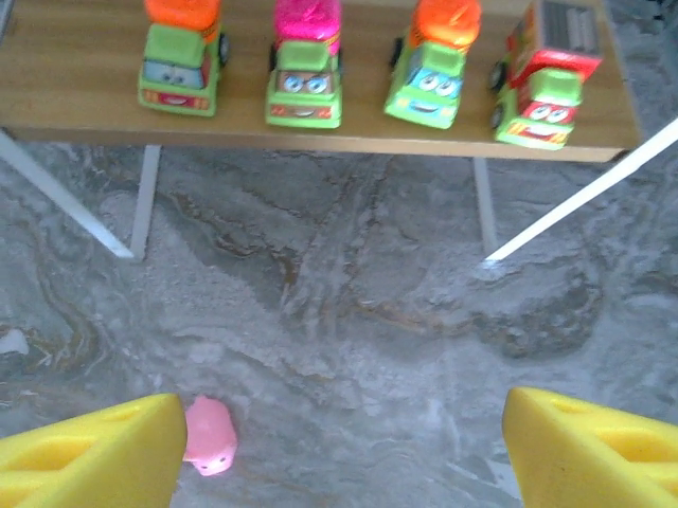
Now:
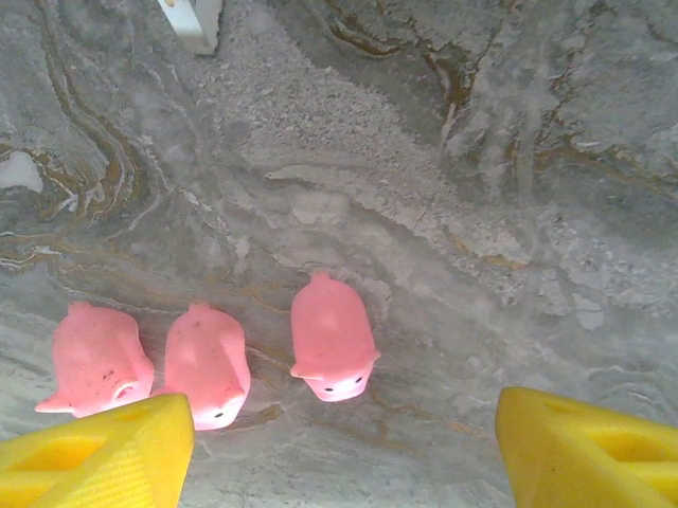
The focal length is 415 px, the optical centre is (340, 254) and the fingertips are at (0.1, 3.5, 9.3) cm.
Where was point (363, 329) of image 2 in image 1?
[226, 428]
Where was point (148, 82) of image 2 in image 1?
[101, 279]
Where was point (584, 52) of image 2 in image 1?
[364, 247]
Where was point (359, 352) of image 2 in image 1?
[221, 443]
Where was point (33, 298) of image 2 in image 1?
[16, 426]
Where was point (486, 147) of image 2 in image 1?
[307, 308]
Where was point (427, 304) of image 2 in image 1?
[272, 408]
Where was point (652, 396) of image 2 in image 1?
[411, 455]
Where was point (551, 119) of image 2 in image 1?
[345, 288]
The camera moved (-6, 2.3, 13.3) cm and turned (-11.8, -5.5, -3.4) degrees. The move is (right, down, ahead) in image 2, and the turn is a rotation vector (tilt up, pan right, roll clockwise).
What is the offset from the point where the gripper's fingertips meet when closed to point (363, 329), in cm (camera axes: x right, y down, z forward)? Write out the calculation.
Same point in image 1: (226, 428)
Lens distortion: small
Without the rotation = (226, 428) rotated by (11.8, 5.5, 3.4) degrees = (266, 326)
Shift in x = 266 - 363 = -97 px
Pixels from centre = 266 - 340 = -74 px
Depth = (focal length * move right - pixels from centre * move ahead) / shift = (415 * (-6) - (-74) * 13.3) / (-97) = (-2490 - (-984.2)) / (-97) = -1505.8 / (-97) = 15.5 cm
Right of the camera = (x - centre x) * depth / focal length = (363 - 340) * 15.5 / 415 = 0.9 cm
Down from the camera = (y - centre y) * depth / focal length = (329 - 254) * 15.5 / 415 = 2.8 cm
Offset = (right, down, depth) - fingertips = (0.9, 2.8, 15.5) - (0.1, 3.5, 9.3) = (0.8, -0.7, 6.2) cm
Would closing now pinch that exact spot? no
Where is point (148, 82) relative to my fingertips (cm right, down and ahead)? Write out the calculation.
Same point in image 1: (101, 279)
Lens distortion: small
Without the rotation = (101, 279) rotated by (11.8, 5.5, 3.4) degrees = (150, 181)
Shift in y = 181 - 82 = 99 px
Pixels from centre = 181 - 254 = -73 px
Depth = (focal length * move down - pixels from centre * move ahead) / shift = (415 * 2.3 - (-73) * 13.3) / 99 = (954.5 - (-970.9)) / 99 = 1925.4 / 99 = 19.4 cm
Right of the camera ~ -9.1 cm
Down from the camera ~ -8.2 cm
Offset = (right, down, depth) - fingertips = (-9.1, -8.2, 19.4) - (0.1, 3.5, 9.3) = (-9.2, -11.7, 10.1) cm
Would closing now pinch that exact spot? no
